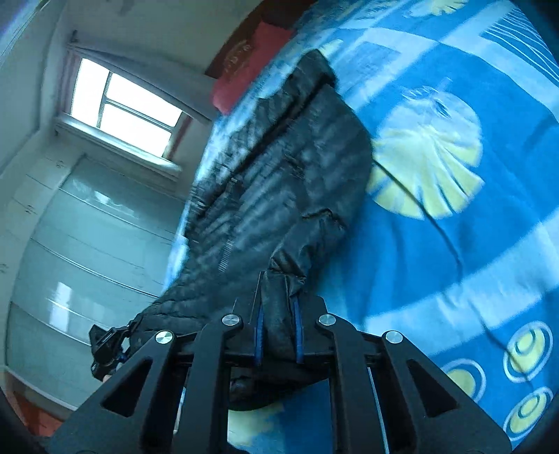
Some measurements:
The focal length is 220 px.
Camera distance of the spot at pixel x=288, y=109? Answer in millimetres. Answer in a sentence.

In camera coordinates, the spot at pixel x=288, y=109 has a depth of 347 millimetres.

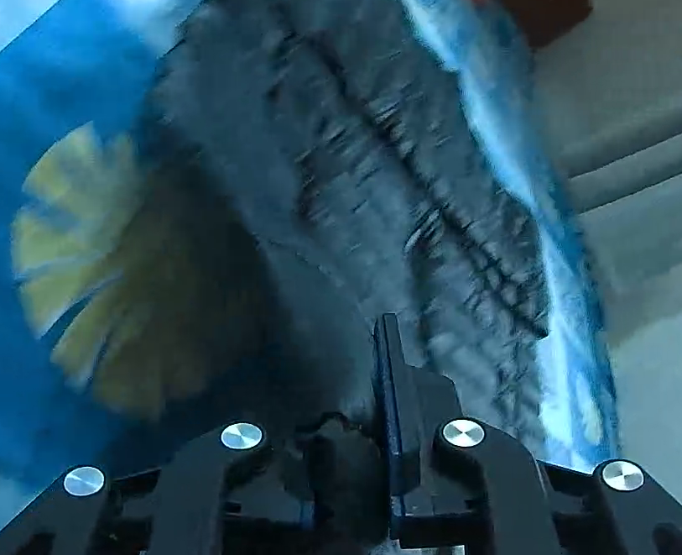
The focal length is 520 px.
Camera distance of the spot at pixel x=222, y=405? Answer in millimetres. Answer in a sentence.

In camera coordinates, the spot at pixel x=222, y=405 has a depth of 213 millimetres.

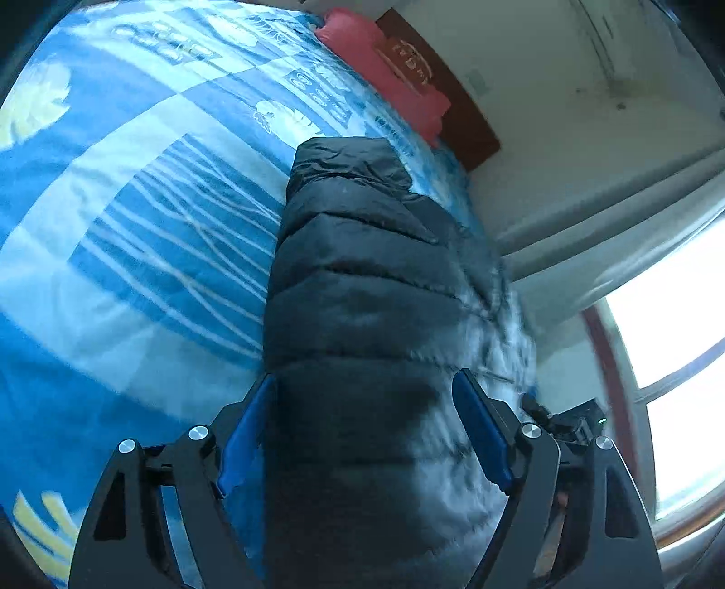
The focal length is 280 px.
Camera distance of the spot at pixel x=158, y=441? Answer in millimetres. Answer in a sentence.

In camera coordinates, the spot at pixel x=158, y=441 has a depth of 88 millimetres.

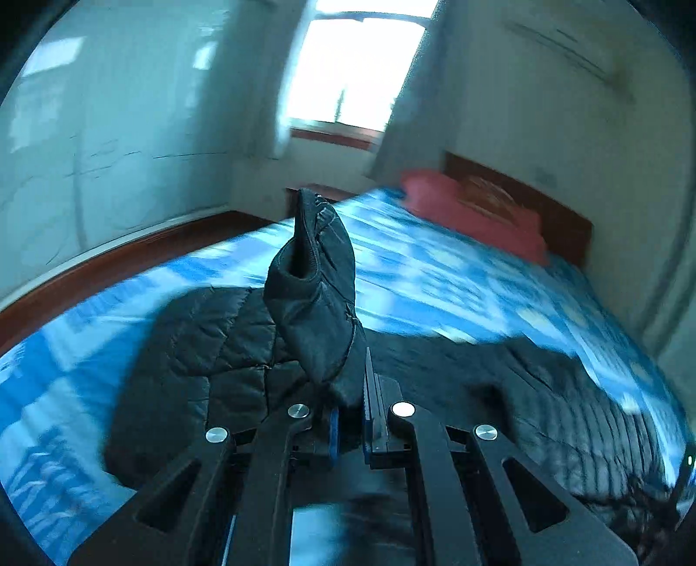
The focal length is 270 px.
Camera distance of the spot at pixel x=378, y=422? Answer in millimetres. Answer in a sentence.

In camera coordinates, the spot at pixel x=378, y=422 has a depth of 73 millimetres.

